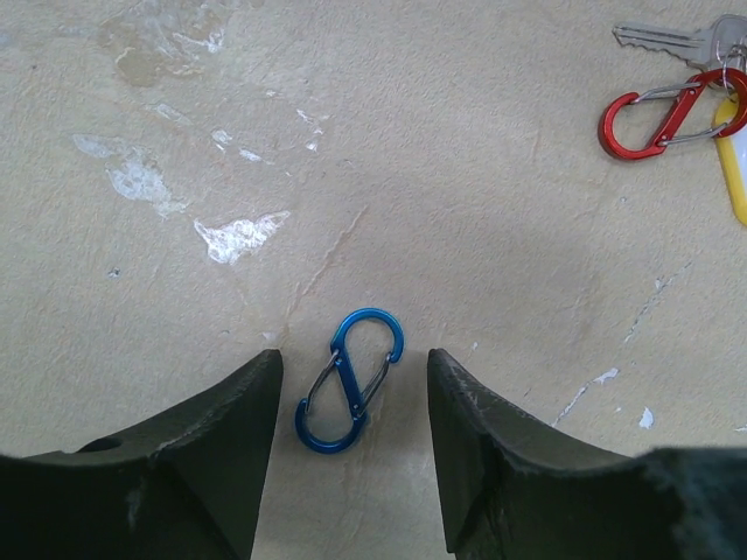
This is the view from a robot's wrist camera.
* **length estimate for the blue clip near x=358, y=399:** 5.3 cm
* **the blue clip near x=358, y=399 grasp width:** 1.9 cm
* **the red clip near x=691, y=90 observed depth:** 15.0 cm
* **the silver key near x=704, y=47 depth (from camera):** 15.4 cm
